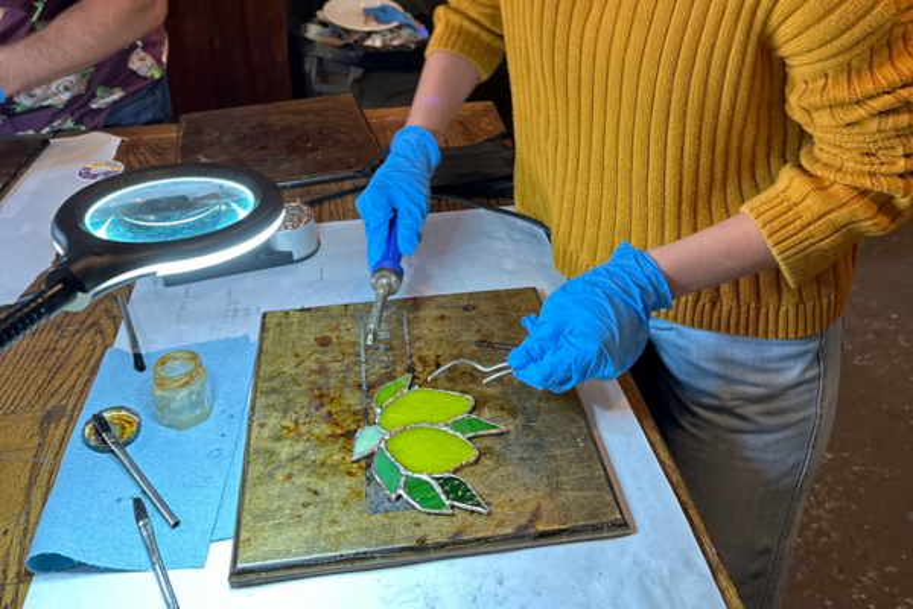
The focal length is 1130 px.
- How much distance lies between the magnifier lens at (169,210) and the blue cloth at (163,462), point to point (meters)? Answer in JSON.
- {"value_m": 0.28}
- If I'm looking through this camera, how far away is the green foliage pattern glass (meters)? Answer in JSON.
- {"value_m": 1.21}
- Length of the straight line joining point (271,489) and the green foliage pattern glass at (423,446) (meters)? Answer in JSON.
- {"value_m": 0.17}
- The metal tool with handle at (385,280) and the magnifier lens: which one is nearer to the camera? Answer in JSON.
- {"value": "magnifier lens"}
